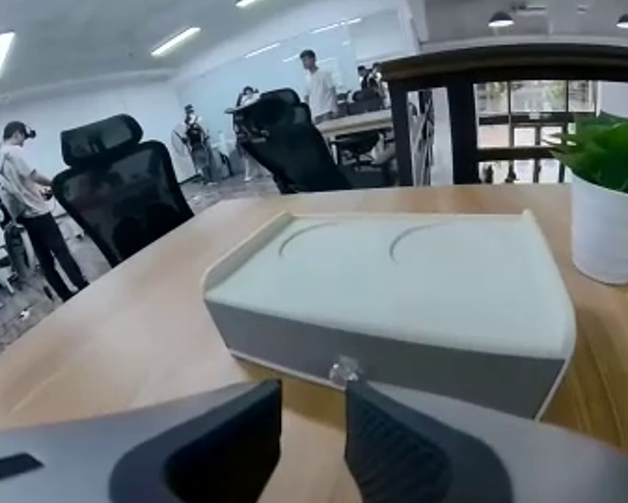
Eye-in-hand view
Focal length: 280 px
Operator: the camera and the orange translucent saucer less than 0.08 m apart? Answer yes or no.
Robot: can't see any orange translucent saucer
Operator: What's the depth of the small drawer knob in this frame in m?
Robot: 0.17 m
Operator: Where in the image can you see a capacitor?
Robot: not visible
